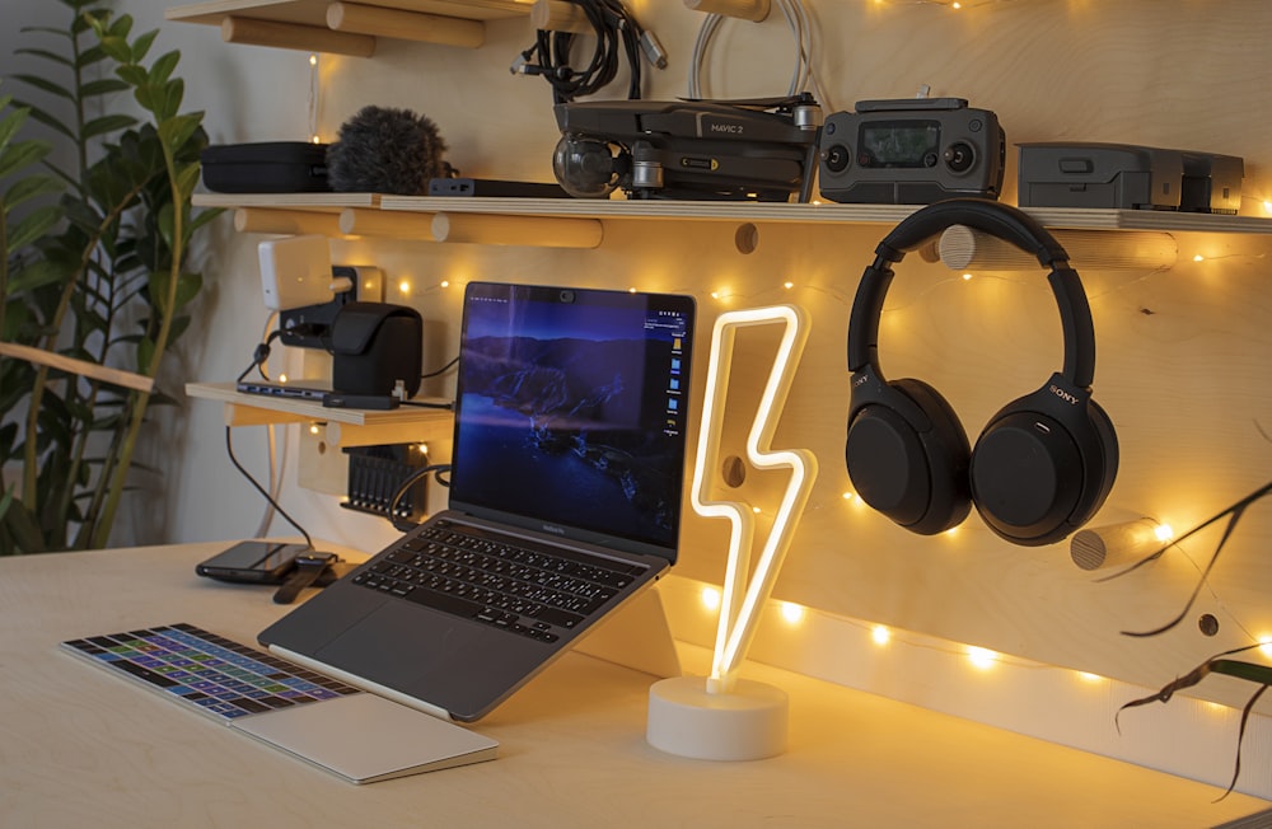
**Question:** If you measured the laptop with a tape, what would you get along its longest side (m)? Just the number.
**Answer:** 0.36

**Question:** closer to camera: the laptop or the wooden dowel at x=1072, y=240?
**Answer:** wooden dowel

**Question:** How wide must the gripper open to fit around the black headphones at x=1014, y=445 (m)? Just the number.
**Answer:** 0.20

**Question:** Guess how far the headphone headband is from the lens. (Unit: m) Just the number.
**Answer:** 1.31

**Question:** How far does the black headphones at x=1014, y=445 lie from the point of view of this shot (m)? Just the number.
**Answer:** 1.30

